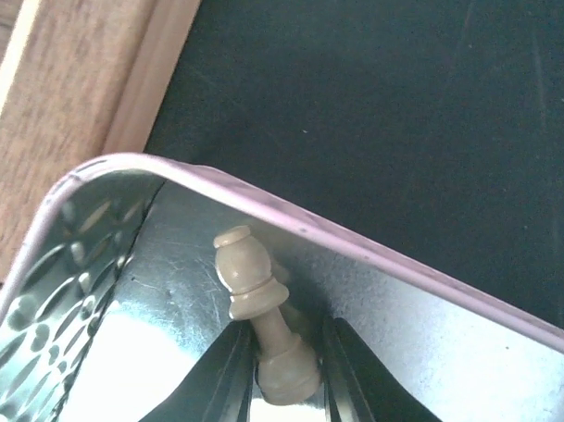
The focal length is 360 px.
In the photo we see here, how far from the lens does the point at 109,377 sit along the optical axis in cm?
9.8

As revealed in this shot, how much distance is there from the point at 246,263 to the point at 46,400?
5.8 cm

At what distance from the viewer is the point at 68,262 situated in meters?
0.062

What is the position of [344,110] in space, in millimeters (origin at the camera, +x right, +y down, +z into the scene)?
(17, -27, 98)

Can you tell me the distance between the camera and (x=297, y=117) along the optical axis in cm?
9.8

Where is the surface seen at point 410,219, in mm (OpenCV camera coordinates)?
(35, 2, 100)

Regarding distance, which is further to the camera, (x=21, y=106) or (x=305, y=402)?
(x=305, y=402)

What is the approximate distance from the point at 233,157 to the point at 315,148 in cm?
2.2

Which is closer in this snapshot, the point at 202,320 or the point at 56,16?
the point at 56,16

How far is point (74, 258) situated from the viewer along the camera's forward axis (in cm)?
6.3

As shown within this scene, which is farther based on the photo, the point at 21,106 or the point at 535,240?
the point at 535,240

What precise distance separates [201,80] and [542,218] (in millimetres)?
101

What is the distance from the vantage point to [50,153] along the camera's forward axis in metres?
0.073

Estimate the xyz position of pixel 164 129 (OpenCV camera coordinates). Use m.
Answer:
(-0.032, -0.022, 0.098)

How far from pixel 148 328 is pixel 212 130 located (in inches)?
2.21

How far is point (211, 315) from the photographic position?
97mm

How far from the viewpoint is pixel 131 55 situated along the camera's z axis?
0.074 meters

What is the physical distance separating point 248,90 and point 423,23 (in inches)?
1.98

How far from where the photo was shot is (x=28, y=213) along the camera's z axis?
0.074 m

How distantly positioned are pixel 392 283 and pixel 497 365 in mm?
38

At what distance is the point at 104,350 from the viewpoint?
0.097m
